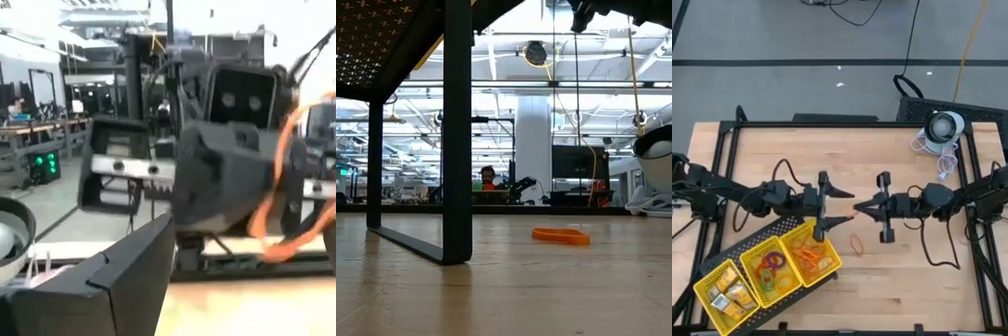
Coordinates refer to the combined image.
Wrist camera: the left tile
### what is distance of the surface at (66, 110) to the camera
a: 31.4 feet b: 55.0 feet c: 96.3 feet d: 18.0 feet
d

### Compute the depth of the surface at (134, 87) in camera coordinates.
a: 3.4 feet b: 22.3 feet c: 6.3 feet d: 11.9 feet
a

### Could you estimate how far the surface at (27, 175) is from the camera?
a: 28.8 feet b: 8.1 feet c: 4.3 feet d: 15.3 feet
d

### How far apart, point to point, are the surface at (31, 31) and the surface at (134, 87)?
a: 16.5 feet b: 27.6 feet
a

